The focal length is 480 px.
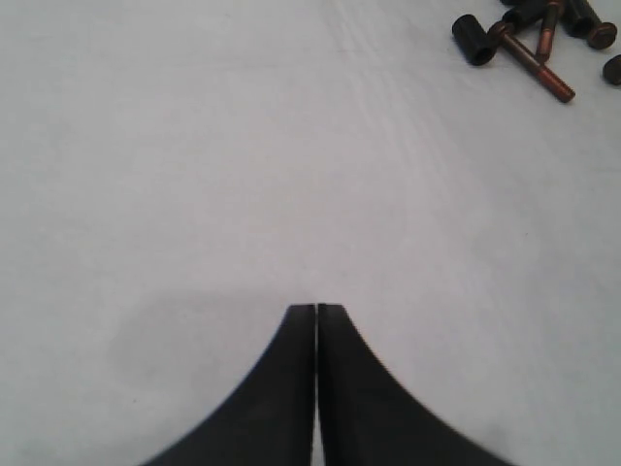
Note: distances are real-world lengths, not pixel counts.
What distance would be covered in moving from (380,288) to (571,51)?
257mm

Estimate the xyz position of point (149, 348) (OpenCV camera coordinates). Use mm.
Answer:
(-68, 57, 203)

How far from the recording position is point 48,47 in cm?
30.1

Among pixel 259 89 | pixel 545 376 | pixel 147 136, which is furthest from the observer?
pixel 259 89

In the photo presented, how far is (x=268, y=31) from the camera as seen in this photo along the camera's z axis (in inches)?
13.06

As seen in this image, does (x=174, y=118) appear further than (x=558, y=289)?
Yes

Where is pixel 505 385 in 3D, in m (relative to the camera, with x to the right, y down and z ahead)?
(0.084, 0.075, 0.209)

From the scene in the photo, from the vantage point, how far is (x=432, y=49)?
0.34 metres

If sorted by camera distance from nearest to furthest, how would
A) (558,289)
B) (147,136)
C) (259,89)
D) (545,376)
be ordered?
1. (545,376)
2. (558,289)
3. (147,136)
4. (259,89)

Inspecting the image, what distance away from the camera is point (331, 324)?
0.10 metres

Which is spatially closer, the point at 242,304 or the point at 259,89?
the point at 242,304

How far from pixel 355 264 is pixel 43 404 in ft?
0.47

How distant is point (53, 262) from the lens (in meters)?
0.22

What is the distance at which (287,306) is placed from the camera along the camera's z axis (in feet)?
0.72

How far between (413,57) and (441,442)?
0.989 feet

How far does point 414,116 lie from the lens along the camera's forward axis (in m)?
0.30

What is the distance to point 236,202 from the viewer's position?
0.821 feet

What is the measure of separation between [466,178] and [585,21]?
0.19 meters

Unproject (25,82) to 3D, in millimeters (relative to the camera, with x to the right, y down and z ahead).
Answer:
(-166, -76, 282)

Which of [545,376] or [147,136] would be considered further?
[147,136]

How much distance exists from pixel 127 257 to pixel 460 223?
0.17 m

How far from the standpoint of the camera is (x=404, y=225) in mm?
250

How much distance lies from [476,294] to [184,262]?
0.14 meters
